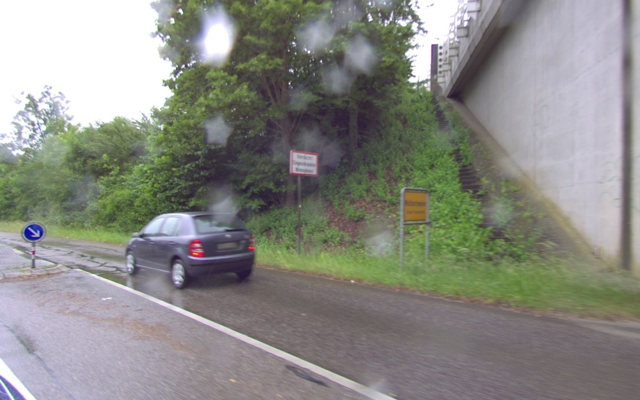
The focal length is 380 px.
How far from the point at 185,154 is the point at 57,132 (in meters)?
31.3

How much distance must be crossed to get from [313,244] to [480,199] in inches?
206

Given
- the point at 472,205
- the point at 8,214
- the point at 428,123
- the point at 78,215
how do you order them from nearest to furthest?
the point at 472,205, the point at 428,123, the point at 78,215, the point at 8,214

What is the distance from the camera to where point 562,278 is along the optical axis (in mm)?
6342

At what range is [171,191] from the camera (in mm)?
16301

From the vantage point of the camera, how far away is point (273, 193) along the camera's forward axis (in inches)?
635

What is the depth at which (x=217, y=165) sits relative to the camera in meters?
15.9

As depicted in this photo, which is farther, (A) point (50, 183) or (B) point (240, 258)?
(A) point (50, 183)

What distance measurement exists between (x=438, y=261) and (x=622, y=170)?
367 centimetres

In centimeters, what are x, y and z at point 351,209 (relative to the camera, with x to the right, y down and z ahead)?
(106, 31, 1309)

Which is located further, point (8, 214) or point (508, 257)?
point (8, 214)

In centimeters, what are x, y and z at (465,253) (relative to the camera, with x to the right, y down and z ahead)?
(305, 109, 806)

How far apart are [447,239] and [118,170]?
1966 cm

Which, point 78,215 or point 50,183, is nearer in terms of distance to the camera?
point 78,215

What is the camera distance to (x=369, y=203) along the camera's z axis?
13672 millimetres

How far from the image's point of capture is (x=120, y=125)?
27462 millimetres

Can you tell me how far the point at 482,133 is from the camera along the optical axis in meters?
17.0

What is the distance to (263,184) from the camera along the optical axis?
15300 mm

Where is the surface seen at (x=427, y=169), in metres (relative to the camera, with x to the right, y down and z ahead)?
(3.70, -1.02, 13.27)

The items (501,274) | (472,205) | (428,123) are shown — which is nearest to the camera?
(501,274)

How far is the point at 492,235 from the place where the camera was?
883 cm

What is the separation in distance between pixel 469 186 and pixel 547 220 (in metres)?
2.88

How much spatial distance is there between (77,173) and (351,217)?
2091cm
